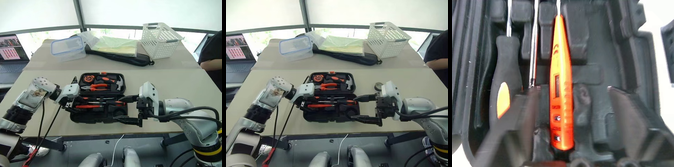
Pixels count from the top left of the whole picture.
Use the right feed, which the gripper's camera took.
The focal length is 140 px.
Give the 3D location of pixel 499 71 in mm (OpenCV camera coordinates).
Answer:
(-47, -9, 100)

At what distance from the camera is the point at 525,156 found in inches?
3.02

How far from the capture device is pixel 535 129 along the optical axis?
98 millimetres

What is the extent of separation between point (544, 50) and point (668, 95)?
13.1 centimetres

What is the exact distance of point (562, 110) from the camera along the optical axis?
0.316 ft

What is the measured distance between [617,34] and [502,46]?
0.103 meters

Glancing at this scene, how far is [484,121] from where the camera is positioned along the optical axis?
9.6cm

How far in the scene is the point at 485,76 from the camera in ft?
0.332

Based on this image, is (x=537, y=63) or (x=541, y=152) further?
(x=537, y=63)

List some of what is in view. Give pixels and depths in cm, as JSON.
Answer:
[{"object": "slim all-orange tester screwdriver", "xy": [561, 86], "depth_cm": 10.0}, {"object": "black-and-orange-handled screwdriver", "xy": [505, 76], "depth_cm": 9.9}]

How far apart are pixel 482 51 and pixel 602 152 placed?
11.7cm

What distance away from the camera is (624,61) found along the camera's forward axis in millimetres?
125

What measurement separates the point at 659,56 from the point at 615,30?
0.192ft

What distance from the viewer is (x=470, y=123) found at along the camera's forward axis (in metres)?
0.090

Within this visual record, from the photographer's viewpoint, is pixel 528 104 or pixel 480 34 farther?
pixel 480 34

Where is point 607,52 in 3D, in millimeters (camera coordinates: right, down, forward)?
(42, -30, 130)

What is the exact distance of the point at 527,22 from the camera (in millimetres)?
114

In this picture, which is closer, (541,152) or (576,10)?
(541,152)
